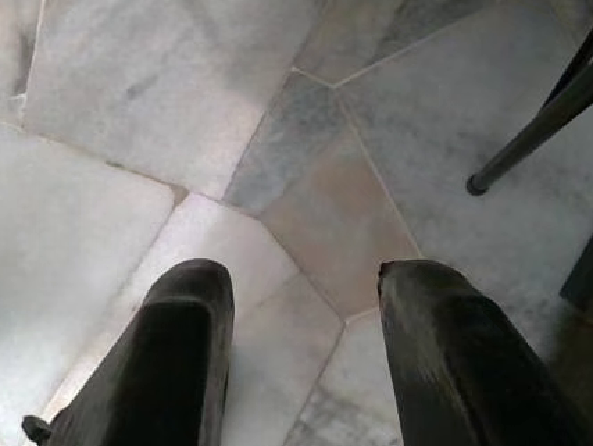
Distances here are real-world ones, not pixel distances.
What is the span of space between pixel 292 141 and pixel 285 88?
62mm

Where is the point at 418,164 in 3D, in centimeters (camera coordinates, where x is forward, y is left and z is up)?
(66.3, -14.3, 6.8)

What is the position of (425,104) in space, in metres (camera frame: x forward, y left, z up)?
(0.668, -0.152, 0.140)

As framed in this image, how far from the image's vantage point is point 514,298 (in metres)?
0.670

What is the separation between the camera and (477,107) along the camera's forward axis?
676 millimetres

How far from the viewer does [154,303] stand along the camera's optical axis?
0.075 m

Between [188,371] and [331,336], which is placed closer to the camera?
[188,371]

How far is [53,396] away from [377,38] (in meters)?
0.552

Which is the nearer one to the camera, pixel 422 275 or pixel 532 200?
pixel 422 275

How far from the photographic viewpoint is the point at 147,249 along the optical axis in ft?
2.044

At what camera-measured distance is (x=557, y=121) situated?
442 millimetres

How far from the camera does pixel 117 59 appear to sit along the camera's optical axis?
24.65 inches

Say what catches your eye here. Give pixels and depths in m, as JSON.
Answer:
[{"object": "floor", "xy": [117, 64], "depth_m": 0.626}]

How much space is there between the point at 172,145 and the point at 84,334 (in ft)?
0.768

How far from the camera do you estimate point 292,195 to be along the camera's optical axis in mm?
645

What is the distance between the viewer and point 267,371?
2.084 ft

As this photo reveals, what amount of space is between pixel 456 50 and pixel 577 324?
0.362 metres

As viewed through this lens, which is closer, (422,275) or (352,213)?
(422,275)
